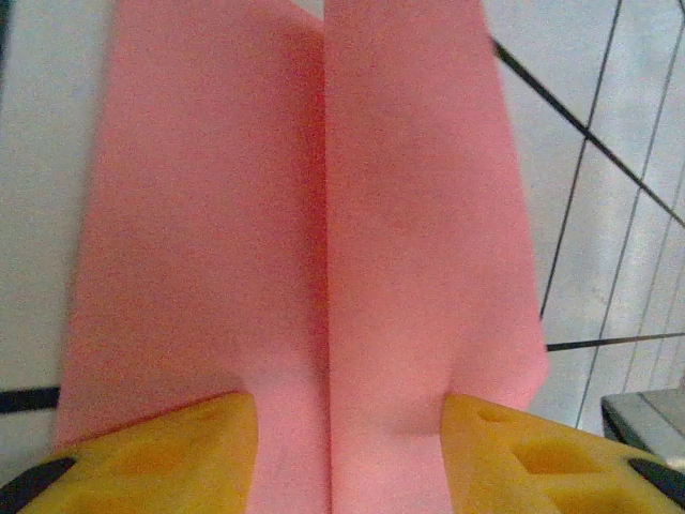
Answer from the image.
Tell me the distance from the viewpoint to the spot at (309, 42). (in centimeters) Around 8.6 centimeters.
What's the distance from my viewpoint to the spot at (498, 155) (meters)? Looks like 0.131 meters.
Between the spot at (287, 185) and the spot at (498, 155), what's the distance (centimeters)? It comes to 7.5 centimeters.
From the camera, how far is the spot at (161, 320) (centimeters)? The spot at (161, 320) sits about 7.7 centimeters away.
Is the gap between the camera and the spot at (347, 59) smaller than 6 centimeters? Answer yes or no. no
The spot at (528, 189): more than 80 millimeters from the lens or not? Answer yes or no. yes
